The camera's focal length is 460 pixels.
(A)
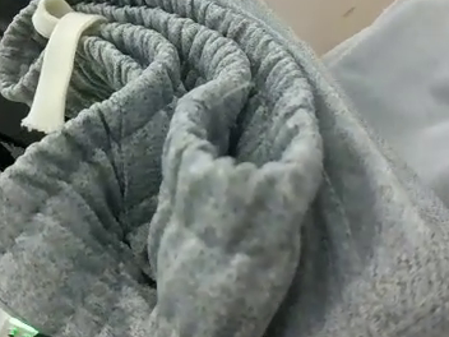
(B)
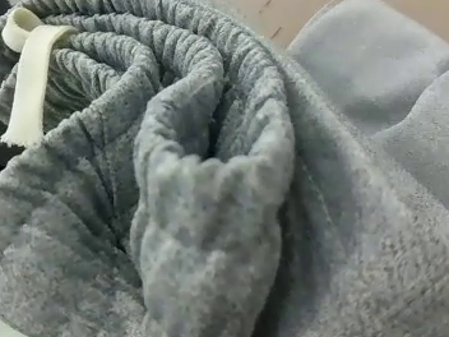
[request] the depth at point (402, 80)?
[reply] Roughly 23.1 cm.
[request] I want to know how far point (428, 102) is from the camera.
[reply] Roughly 21.1 cm.
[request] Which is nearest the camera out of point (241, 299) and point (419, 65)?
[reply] Point (241, 299).
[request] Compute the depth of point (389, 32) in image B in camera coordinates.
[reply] Roughly 25.5 cm.
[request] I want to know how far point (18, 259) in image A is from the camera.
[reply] Roughly 8.4 cm.
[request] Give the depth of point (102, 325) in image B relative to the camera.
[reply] Roughly 8.5 cm.
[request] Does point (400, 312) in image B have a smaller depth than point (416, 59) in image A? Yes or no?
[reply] Yes.
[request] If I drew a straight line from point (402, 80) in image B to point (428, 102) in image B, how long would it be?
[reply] Roughly 2.5 cm.
